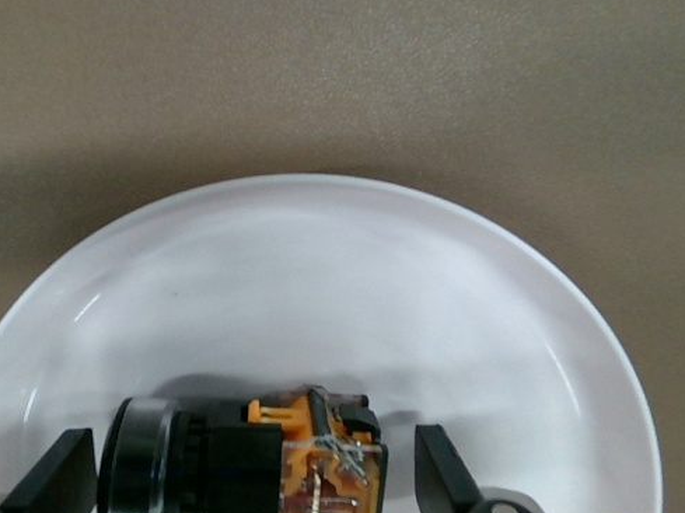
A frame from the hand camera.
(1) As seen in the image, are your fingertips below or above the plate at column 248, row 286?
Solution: below
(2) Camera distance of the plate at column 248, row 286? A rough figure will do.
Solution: 14 centimetres
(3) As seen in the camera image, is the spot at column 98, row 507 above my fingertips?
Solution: no
